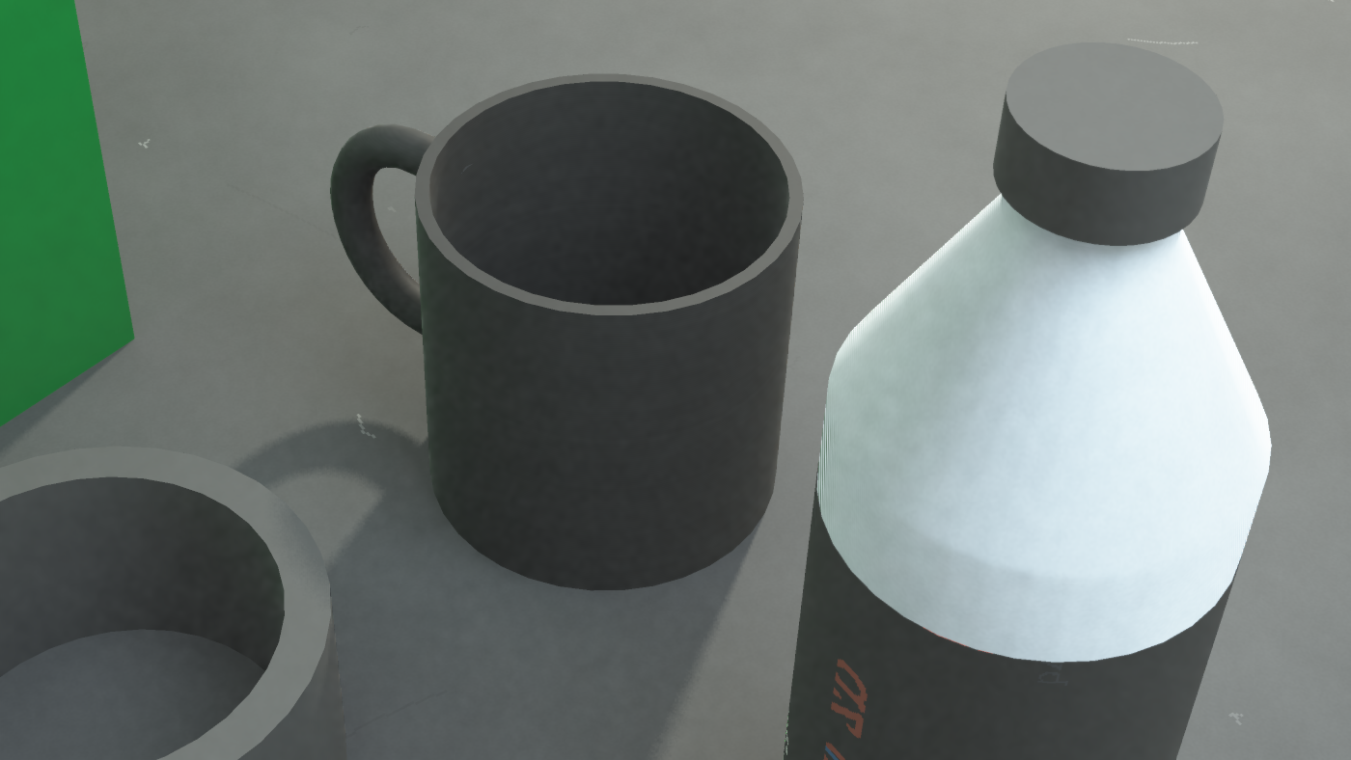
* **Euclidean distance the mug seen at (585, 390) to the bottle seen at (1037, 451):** 15 centimeters
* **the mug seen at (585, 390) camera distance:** 45 centimeters
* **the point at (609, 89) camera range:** 49 centimeters
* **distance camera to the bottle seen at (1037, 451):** 31 centimeters
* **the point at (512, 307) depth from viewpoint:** 44 centimeters
